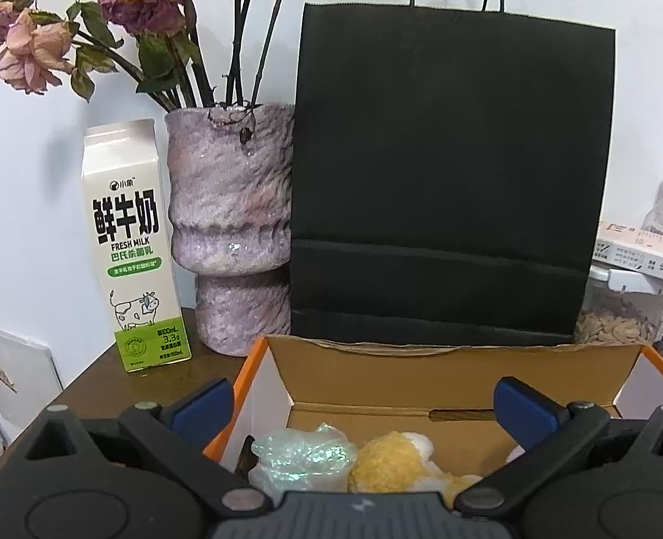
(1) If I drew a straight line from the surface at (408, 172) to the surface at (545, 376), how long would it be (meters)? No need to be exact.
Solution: 0.20 m.
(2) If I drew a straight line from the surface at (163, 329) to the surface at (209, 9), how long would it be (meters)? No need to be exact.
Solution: 0.36 m.
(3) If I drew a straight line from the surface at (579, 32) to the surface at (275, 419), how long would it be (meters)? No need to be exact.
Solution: 0.37 m.
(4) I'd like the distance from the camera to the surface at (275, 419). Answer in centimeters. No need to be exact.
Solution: 29 cm.
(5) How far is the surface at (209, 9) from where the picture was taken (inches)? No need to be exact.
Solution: 15 in.
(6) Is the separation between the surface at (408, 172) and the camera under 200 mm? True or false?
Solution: False.
